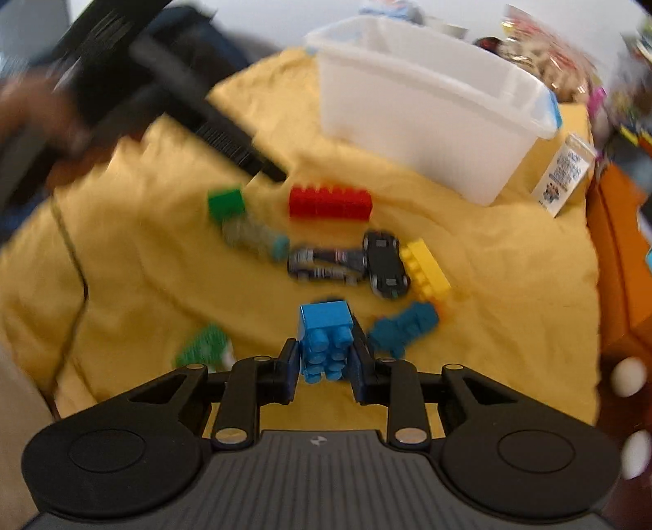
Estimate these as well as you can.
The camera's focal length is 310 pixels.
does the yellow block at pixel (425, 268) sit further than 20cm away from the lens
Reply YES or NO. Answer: YES
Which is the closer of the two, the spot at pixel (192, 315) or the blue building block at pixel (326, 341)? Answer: The blue building block at pixel (326, 341)
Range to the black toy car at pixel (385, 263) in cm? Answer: 24.8cm
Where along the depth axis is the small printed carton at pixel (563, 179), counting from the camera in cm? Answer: 30.8cm
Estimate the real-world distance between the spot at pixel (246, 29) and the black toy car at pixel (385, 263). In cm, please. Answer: 102.3cm
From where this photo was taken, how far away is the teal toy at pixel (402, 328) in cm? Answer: 21.5cm
